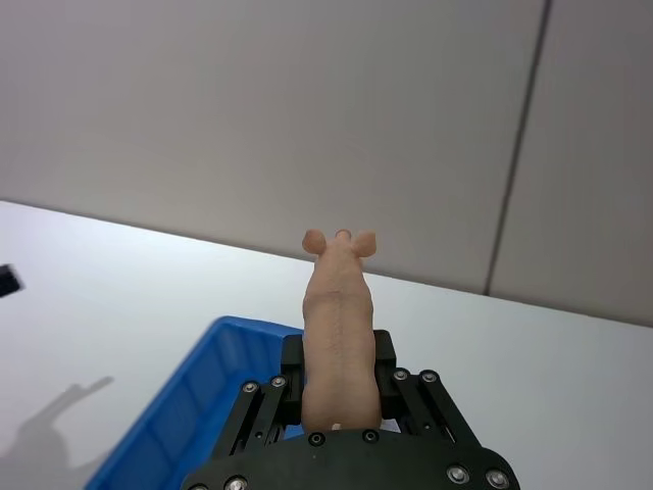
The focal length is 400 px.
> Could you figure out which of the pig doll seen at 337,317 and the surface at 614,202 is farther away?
The surface at 614,202 is farther.
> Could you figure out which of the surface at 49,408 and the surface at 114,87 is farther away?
The surface at 114,87 is farther.
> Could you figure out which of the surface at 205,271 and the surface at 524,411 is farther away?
The surface at 205,271 is farther.
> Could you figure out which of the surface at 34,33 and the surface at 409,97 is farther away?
The surface at 34,33 is farther.
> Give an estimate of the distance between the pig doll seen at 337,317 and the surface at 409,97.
Close to 31.6 cm.
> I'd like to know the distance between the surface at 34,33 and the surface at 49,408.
About 49.0 cm.
